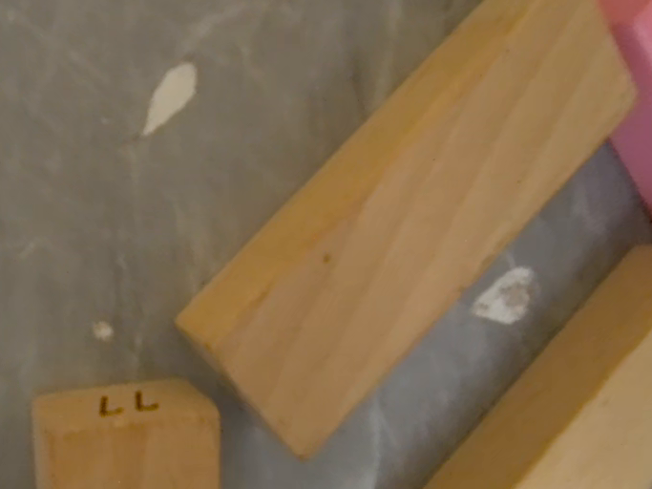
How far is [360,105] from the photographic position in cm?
11.0

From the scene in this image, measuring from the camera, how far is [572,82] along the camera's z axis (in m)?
0.11

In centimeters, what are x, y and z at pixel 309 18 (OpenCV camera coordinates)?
(-0.4, -3.2, 10.3)

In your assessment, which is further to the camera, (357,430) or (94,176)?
(357,430)

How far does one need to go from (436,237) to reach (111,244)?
4.7 cm

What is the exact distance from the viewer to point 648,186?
141 mm

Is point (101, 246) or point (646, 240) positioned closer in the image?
point (101, 246)

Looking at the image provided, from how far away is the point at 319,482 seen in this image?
0.375 ft

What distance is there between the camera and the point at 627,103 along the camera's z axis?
118 millimetres

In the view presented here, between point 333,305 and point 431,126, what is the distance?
0.088 ft

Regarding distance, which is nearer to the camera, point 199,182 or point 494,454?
point 199,182

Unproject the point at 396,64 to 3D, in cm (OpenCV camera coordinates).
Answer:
(0.9, -2.6, 11.2)

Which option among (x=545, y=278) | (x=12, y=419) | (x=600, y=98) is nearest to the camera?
(x=12, y=419)

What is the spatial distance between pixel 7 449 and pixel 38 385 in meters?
0.01

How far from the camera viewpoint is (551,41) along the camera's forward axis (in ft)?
0.36

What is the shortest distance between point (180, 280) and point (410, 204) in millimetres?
34

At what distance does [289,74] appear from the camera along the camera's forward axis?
4.02 inches

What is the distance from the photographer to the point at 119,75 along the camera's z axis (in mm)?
88

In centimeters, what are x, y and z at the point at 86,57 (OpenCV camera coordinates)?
(-3.3, -2.4, 8.5)

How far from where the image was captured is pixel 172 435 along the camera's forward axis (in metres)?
0.08

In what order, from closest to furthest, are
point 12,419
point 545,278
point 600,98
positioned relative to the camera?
point 12,419, point 600,98, point 545,278

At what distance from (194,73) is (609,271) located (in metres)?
0.09

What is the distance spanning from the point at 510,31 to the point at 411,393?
0.186 feet
